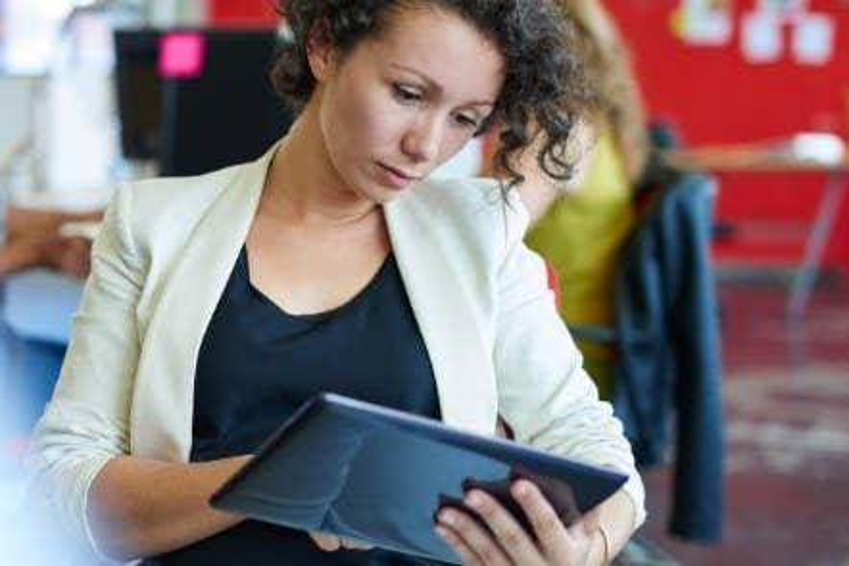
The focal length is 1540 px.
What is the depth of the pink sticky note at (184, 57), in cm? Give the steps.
Edge pixels: (157, 54), (205, 54)
True size ≈ 9.2 cm
Size in the image = 205 − 157 = 48 px
Depth = focal length × true size ÷ size in the image = 1540 × 9.2 ÷ 48 = 295.2 cm
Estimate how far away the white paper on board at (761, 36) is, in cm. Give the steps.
Edge pixels: (761, 9), (761, 63)
True size ≈ 26.9 cm
Size in the image = 63 − 9 = 54 px
Depth = focal length × true size ÷ size in the image = 1540 × 26.9 ÷ 54 = 767.1 cm
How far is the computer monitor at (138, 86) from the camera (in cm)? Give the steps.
Edge pixels: (138, 29), (138, 159)
True size ≈ 30.2 cm
Size in the image = 159 − 29 = 130 px
Depth = focal length × true size ÷ size in the image = 1540 × 30.2 ÷ 130 = 357.8 cm
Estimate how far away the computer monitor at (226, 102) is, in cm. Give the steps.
Edge pixels: (218, 29), (218, 169)
True size ≈ 26.2 cm
Size in the image = 169 − 29 = 140 px
Depth = focal length × true size ÷ size in the image = 1540 × 26.2 ÷ 140 = 288.2 cm
